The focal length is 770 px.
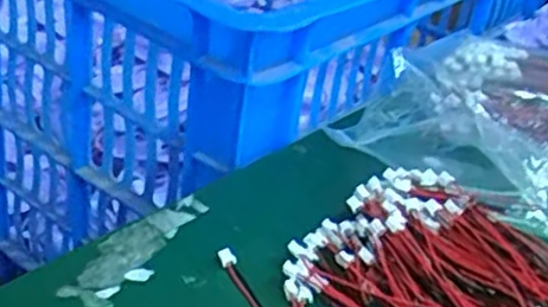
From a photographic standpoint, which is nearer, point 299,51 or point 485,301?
point 485,301

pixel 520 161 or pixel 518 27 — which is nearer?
pixel 520 161

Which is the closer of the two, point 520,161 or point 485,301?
point 485,301

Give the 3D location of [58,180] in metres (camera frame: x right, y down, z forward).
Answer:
(-0.151, 0.019, 0.542)

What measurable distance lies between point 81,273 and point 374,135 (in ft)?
0.604

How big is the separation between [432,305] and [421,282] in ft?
0.042

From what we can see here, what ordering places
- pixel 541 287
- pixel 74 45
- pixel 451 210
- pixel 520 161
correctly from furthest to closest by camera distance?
1. pixel 74 45
2. pixel 520 161
3. pixel 451 210
4. pixel 541 287

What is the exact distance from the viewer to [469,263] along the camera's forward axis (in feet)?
1.055

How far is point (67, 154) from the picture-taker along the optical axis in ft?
1.683

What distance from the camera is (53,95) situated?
19.69 inches

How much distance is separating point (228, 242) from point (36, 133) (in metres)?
0.244

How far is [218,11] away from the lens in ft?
1.221

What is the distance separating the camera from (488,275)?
1.034ft

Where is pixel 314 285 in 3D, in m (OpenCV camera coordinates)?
(0.017, 0.054, 0.317)

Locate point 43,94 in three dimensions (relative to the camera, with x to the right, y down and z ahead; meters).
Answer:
(-0.152, -0.039, 0.508)

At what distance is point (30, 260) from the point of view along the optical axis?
0.607 m

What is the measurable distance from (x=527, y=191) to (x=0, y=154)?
0.378m

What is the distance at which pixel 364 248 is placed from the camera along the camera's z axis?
0.334 metres

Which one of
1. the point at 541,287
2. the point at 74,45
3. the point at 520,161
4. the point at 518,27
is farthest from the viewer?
the point at 518,27

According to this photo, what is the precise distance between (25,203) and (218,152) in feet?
0.724

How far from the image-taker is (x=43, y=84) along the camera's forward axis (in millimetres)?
506

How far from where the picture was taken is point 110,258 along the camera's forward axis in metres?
0.327

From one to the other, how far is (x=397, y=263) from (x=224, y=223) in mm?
81
